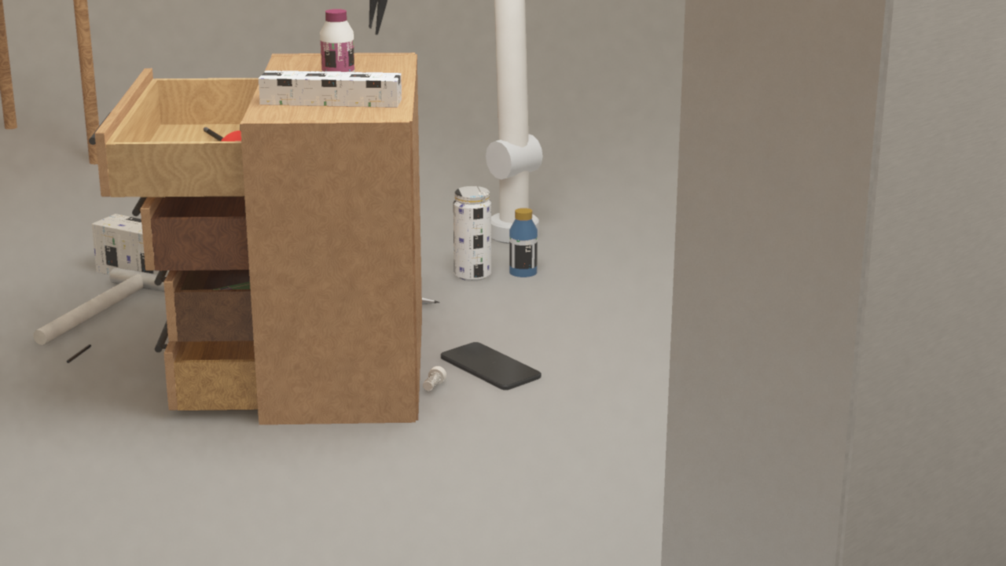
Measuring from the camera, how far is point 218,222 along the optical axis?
2.08m

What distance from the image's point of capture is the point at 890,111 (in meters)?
1.27

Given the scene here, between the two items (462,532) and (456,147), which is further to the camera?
(456,147)

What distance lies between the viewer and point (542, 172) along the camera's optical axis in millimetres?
3263

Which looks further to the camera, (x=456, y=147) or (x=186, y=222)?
(x=456, y=147)

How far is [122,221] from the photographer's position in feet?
8.84

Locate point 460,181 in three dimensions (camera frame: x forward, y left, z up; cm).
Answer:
(320.7, 8.8, 20.9)

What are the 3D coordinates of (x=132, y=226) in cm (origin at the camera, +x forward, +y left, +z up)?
(266.7, 63.3, 9.6)

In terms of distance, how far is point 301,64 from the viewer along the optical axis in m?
2.32

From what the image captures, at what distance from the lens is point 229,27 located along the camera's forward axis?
15.106 ft

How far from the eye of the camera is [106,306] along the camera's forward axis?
8.344ft

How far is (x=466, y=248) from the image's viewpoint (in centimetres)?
265.0

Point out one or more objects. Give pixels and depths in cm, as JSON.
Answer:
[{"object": "bottle", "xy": [523, 244], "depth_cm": 267.2}, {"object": "hammer", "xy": [99, 303], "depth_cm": 252.7}]

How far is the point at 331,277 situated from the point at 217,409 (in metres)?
0.28

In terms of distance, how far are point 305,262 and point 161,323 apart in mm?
518

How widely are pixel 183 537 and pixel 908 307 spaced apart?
940 millimetres

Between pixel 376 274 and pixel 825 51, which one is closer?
pixel 825 51

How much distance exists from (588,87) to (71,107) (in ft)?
4.16
